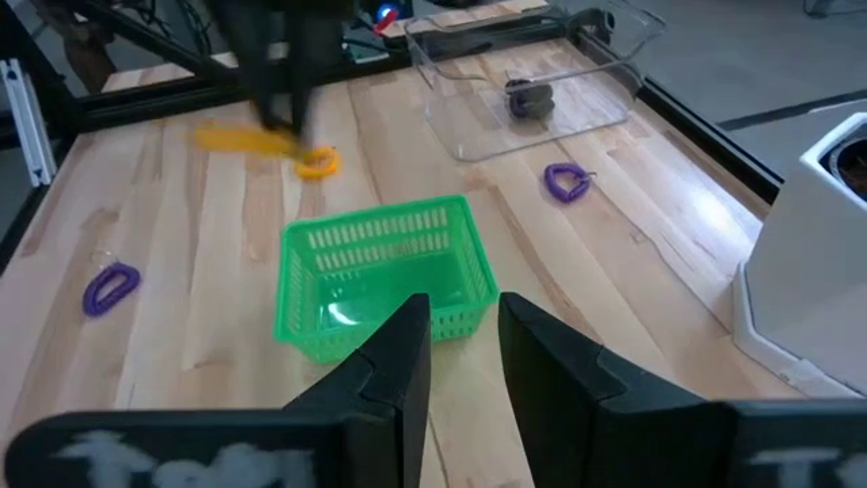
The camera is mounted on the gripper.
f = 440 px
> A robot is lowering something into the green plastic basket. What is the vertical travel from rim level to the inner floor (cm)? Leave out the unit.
5.6
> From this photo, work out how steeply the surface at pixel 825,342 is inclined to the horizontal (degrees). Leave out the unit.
83
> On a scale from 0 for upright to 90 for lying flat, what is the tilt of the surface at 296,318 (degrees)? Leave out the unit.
11
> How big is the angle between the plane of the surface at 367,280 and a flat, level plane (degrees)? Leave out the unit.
3
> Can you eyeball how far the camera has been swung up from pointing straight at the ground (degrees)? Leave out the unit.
43
